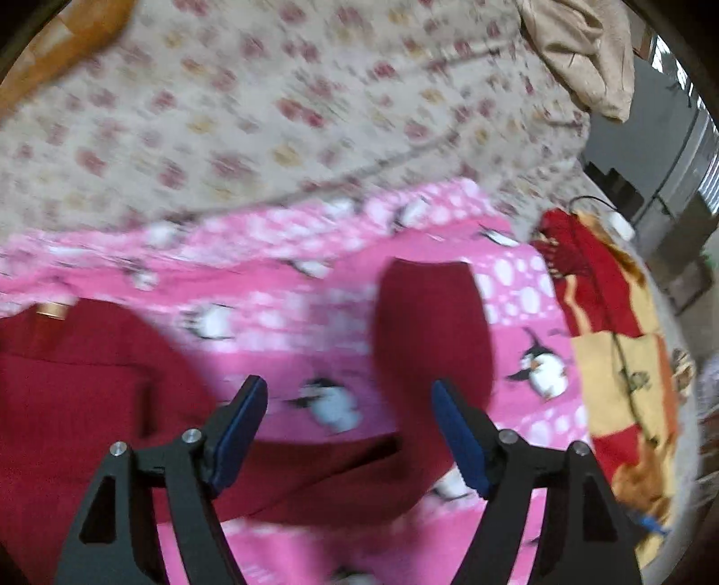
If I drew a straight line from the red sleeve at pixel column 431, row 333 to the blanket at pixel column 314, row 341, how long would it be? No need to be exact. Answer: ~94 millimeters
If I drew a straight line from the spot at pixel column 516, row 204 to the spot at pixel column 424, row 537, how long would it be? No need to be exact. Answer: ~363 millimeters
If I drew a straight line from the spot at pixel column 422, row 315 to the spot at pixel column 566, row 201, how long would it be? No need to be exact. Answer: ~325 millimeters
